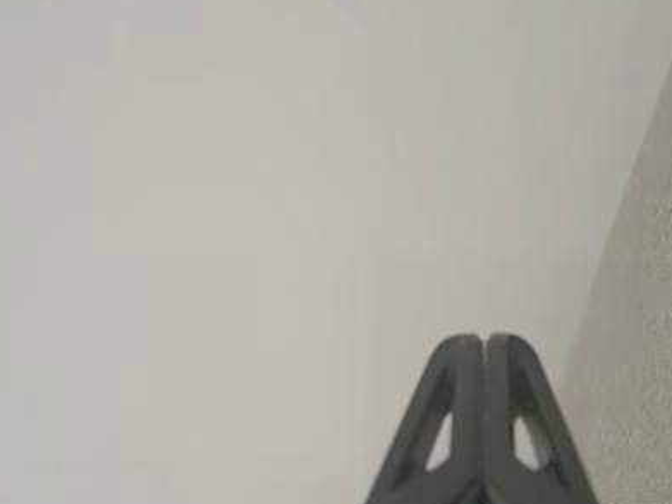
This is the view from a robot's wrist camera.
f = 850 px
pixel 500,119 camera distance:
57.1 cm.
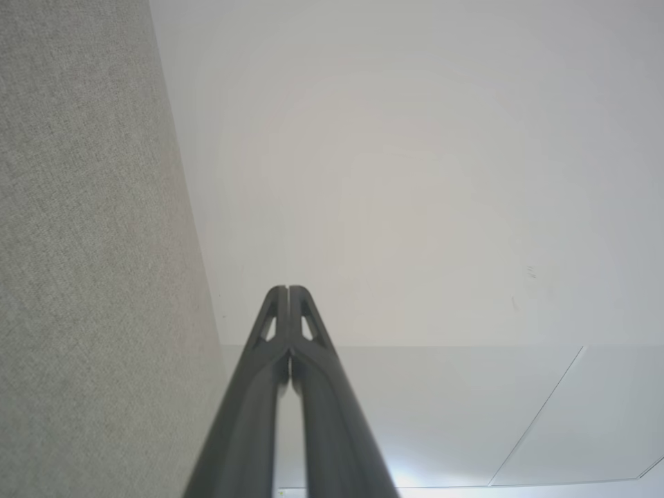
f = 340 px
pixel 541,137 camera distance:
51.3 cm.
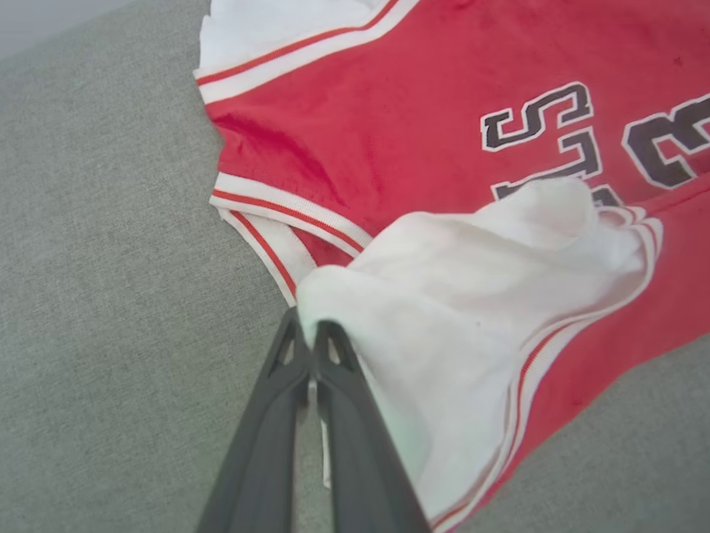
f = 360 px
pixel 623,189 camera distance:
20.2 cm.
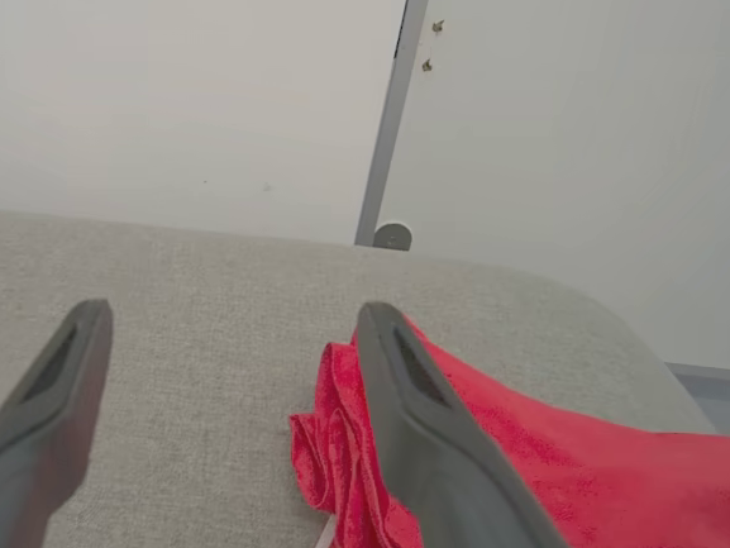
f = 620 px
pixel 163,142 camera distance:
59.8 cm.
